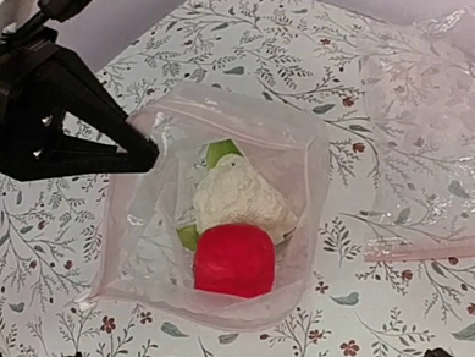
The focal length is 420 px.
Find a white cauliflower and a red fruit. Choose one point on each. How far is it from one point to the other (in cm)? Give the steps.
White cauliflower: at (233, 196), depth ≈ 39.6 cm
Red fruit: at (236, 253), depth ≈ 33.3 cm
Gap in the image plane ≈ 4.2 cm
Depth gap = 39.6 - 33.3 = 6.3 cm
Total distance = √(gap in the image plane² + depth gap²) = √(4.2² + 6.3²) = 7.6 cm
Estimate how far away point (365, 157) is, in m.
0.477
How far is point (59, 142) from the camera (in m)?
0.222
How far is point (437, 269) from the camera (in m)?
0.386
